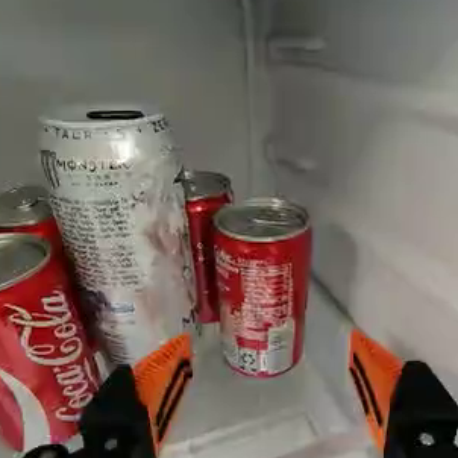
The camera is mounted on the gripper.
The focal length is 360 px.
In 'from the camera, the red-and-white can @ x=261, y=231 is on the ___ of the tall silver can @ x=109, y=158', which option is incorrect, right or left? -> Left.
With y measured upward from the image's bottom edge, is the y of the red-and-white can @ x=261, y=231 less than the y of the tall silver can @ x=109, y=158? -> Yes.
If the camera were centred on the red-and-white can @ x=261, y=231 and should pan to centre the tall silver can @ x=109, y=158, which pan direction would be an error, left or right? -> Right.
